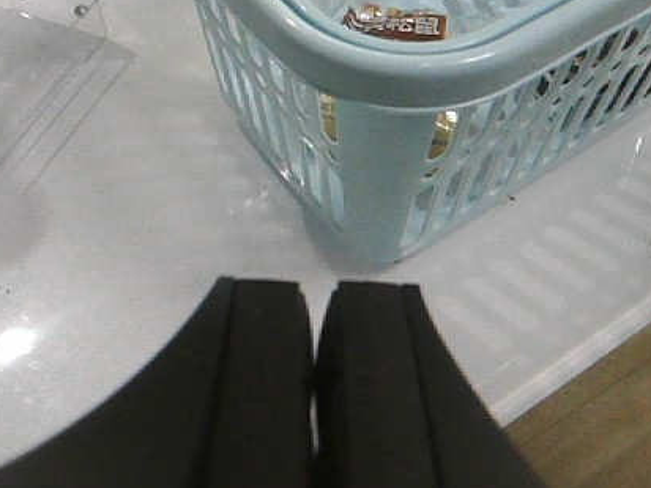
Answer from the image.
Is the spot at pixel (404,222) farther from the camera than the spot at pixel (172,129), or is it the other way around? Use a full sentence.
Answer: Between the spot at pixel (404,222) and the spot at pixel (172,129), the one lying at greater depth is the spot at pixel (172,129).
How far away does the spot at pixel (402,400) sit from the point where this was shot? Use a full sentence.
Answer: Along the camera's viewing axis, the spot at pixel (402,400) is 8.8 centimetres out.
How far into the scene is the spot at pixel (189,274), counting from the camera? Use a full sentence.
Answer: The scene depth at the spot at pixel (189,274) is 41.2 centimetres.
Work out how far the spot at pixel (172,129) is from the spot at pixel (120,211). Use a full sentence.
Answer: The straight-line distance between the spot at pixel (172,129) and the spot at pixel (120,211) is 6.4 centimetres.
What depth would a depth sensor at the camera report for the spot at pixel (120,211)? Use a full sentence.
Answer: The spot at pixel (120,211) is at a depth of 43.4 centimetres.
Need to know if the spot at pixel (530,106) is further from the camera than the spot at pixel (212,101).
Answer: No
